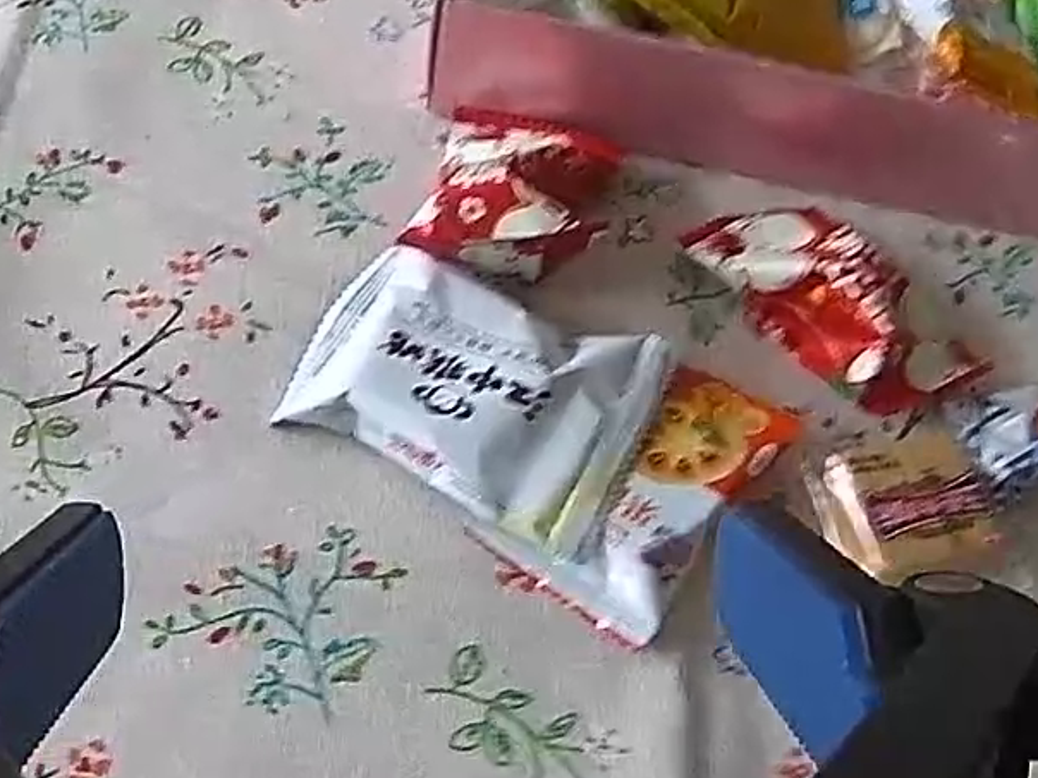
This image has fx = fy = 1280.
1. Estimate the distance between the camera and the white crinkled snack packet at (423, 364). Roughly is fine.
~0.30 m
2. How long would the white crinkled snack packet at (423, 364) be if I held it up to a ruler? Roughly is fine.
~0.08 m
